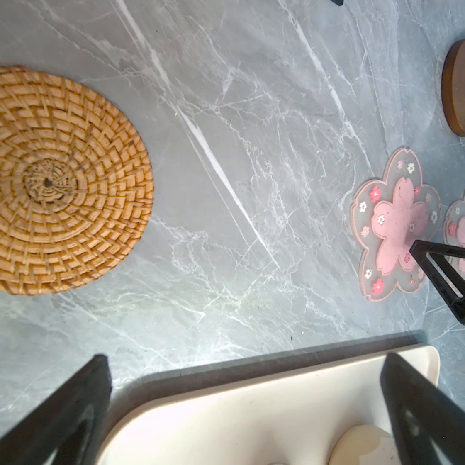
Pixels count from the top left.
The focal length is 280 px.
In the eye-in-hand camera, the up/down gap between the gripper's aim and the rattan coaster located at 23,178 is 3.8 centimeters up.
Taken left-right from the claw, the rattan coaster located at 23,178 is located 11.3 centimeters left.
